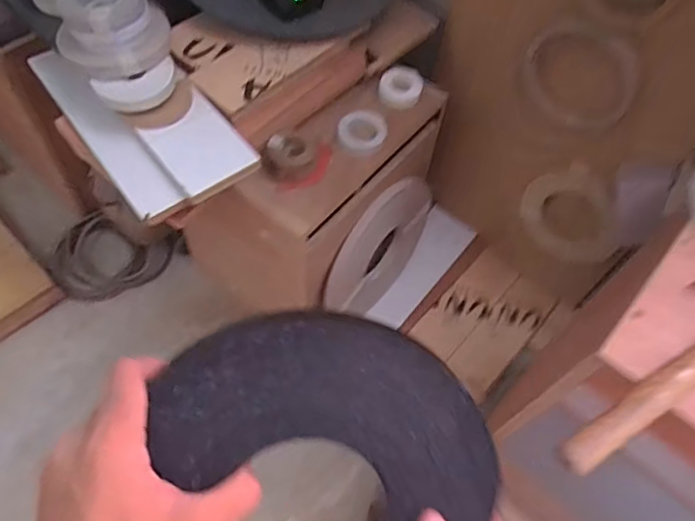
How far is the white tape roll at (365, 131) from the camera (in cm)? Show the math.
Edges: (336, 131), (387, 131)
True size ≈ 10.1 cm
Size in pixels = 387 − 336 = 51 px
Focal length ≈ 570 px
Depth = focal length × true size ÷ size in pixels = 570 × 10.1 ÷ 51 = 112.9 cm
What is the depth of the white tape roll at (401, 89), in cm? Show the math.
Edges: (378, 87), (423, 87)
True size ≈ 9.4 cm
Size in pixels = 423 − 378 = 45 px
Depth = focal length × true size ÷ size in pixels = 570 × 9.4 ÷ 45 = 119.1 cm
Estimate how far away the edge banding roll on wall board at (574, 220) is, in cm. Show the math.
Edges: (519, 215), (616, 215)
True size ≈ 23.7 cm
Size in pixels = 616 − 519 = 97 px
Depth = focal length × true size ÷ size in pixels = 570 × 23.7 ÷ 97 = 139.3 cm
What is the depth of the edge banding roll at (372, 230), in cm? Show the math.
Edges: (422, 178), (333, 310)
True size ≈ 39.2 cm
Size in pixels = √((422 − 333)² + (310 − 178)²) = 159 px
Depth = focal length × true size ÷ size in pixels = 570 × 39.2 ÷ 159 = 140.5 cm
